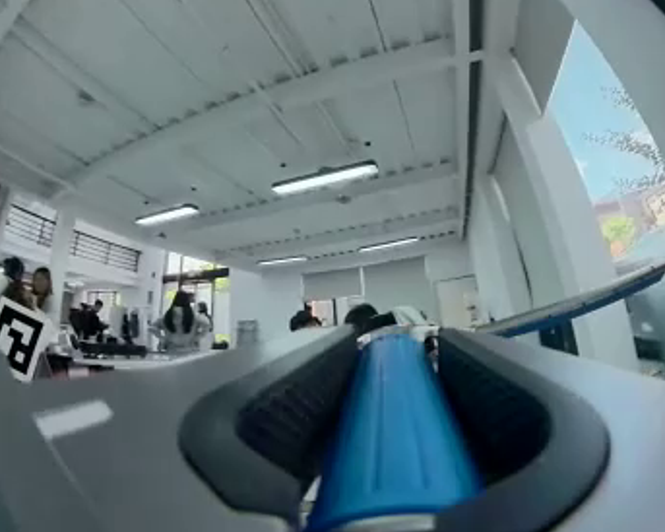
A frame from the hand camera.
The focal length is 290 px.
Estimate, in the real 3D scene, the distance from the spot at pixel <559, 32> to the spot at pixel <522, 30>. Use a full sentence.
Taking depth into account, the spot at pixel <559, 32> and the spot at pixel <522, 30> are 0.46 m apart.
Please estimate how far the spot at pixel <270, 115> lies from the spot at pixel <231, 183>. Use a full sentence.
The estimated distance from the spot at pixel <231, 183> to the spot at pixel <270, 115> is 1.47 m.
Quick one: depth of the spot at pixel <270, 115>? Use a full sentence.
The camera sees the spot at pixel <270, 115> at a depth of 2.43 m.
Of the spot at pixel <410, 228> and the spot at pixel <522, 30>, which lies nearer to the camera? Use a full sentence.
Between the spot at pixel <410, 228> and the spot at pixel <522, 30>, the one more in the foreground is the spot at pixel <522, 30>.
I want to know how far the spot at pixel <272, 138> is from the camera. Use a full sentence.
Seen from the camera, the spot at pixel <272, 138> lies at a depth of 2.78 m.
